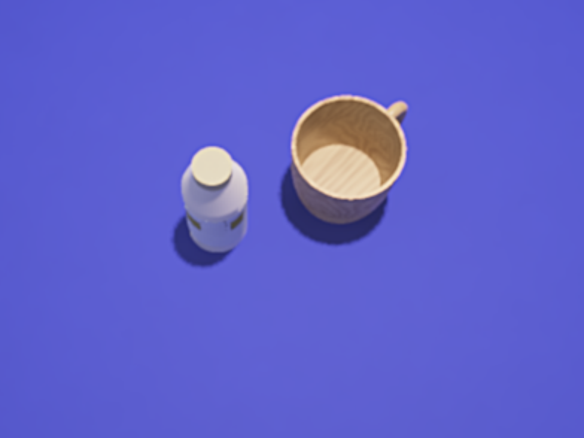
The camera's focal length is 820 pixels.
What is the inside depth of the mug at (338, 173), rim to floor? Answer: 7.4 cm
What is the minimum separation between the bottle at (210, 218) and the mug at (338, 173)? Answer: 4.3 cm
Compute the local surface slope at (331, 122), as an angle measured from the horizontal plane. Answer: 85°
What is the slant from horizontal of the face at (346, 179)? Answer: 0°
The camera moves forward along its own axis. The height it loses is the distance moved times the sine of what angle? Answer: 70°
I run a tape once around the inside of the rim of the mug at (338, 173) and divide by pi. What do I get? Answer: 8.6 cm
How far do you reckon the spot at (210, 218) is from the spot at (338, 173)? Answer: 15.2 cm
